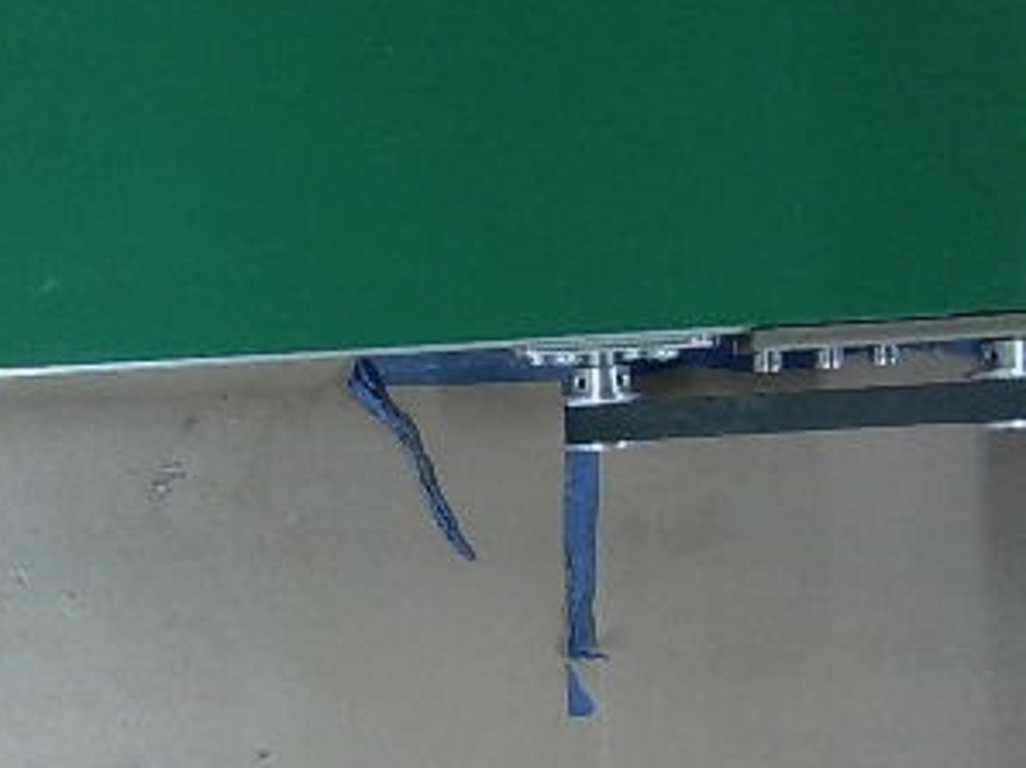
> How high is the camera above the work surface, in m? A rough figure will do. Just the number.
0.46
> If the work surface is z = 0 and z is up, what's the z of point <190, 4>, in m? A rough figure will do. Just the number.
0.07
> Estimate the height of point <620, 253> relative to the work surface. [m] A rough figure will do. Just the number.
0.07
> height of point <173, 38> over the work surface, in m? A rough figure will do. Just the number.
0.07
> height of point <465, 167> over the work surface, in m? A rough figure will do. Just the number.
0.07
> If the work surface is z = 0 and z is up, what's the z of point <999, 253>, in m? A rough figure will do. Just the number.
0.07
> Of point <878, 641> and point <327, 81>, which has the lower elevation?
point <878, 641>
